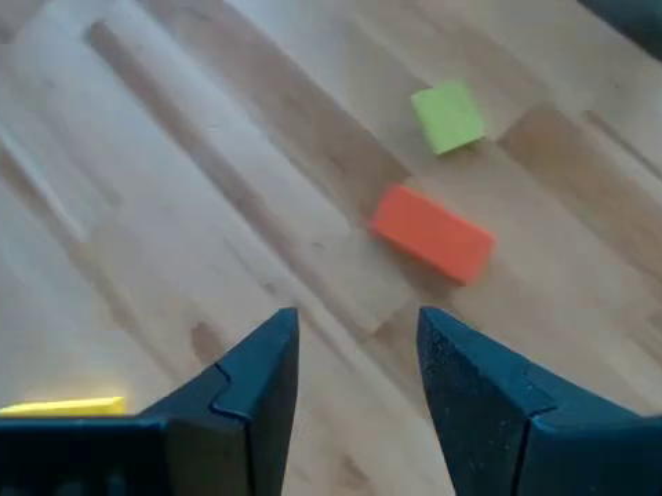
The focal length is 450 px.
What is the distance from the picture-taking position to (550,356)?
0.231 meters

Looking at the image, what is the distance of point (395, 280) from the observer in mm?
245

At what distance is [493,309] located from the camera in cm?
23.7

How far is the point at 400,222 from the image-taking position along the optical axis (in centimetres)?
23.8

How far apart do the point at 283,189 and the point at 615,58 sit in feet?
0.642

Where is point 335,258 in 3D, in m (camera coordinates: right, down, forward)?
(0.003, 0.006, 0.251)

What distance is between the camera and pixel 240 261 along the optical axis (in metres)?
0.257

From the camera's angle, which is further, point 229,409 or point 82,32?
point 82,32

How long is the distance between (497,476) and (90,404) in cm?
25.2

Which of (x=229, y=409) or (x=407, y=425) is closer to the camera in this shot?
(x=229, y=409)

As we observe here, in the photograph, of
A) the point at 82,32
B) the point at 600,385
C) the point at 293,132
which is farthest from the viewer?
the point at 82,32

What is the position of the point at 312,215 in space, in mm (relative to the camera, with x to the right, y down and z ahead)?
(-11, -18, 256)

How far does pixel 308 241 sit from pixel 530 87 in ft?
0.492

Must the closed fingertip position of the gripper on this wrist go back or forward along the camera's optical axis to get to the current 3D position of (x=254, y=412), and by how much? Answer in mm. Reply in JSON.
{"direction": "back", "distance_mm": 48}

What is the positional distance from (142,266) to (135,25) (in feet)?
0.534

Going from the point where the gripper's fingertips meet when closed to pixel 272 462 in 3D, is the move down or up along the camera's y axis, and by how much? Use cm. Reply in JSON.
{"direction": "down", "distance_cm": 1.7}

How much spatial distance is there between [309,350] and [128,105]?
192 millimetres

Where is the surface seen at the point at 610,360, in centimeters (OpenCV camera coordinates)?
(14.0, 5.6, 22.7)

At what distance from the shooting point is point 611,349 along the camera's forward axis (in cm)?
22.8

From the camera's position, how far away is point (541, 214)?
0.241 m

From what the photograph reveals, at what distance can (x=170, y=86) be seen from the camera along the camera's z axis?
279 mm

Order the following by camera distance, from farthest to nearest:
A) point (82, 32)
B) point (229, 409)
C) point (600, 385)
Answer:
point (82, 32) > point (600, 385) > point (229, 409)

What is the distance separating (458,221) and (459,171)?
3.3cm

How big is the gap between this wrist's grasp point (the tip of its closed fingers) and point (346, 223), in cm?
14.7

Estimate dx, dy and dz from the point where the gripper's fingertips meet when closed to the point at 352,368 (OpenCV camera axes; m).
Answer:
(0.004, 0.046, 0.132)

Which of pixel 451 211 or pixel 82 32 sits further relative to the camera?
pixel 82 32

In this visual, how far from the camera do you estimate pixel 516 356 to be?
0.261 ft
